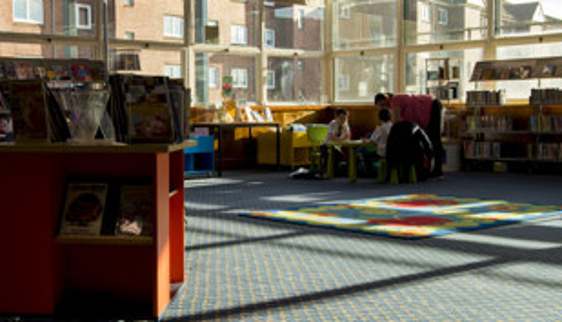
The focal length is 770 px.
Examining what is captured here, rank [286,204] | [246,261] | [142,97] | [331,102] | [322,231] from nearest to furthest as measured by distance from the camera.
[142,97] → [246,261] → [322,231] → [286,204] → [331,102]

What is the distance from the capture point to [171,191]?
158 inches

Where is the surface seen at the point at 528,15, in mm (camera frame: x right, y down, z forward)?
(4317, -2531, 13590)

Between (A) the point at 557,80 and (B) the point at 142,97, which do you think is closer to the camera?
(B) the point at 142,97

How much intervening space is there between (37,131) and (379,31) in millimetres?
12935

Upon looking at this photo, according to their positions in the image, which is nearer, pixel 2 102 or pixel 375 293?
pixel 375 293

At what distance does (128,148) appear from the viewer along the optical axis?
327 cm

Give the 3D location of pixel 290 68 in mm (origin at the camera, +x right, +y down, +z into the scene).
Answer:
(186, -1888, 15861)

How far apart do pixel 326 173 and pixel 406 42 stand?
4426mm

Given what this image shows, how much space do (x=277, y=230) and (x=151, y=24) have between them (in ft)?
26.5

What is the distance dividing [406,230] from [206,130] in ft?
23.0

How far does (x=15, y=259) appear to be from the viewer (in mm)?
3392

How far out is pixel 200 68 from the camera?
47.0 feet

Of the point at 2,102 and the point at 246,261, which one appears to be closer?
the point at 246,261

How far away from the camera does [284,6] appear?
15.7 m

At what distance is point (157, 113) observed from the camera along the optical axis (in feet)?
11.3

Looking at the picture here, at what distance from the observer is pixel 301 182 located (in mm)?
11201

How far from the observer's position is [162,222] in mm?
3503

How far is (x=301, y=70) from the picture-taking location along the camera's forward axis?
16072 millimetres

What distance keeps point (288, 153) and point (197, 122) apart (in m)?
1.74

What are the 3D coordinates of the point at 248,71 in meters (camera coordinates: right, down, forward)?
(-0.64, -1.74, 15.17)

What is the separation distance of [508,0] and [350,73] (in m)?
3.60

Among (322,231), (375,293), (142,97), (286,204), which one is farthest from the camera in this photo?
(286,204)
